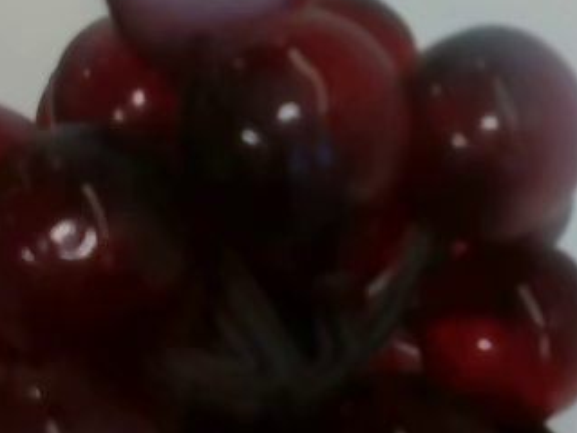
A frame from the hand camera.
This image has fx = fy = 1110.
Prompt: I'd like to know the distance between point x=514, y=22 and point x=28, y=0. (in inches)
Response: 8.8 inches

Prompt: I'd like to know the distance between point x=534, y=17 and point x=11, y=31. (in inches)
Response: 9.3 inches

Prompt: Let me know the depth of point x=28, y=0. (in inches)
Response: 20.6 inches

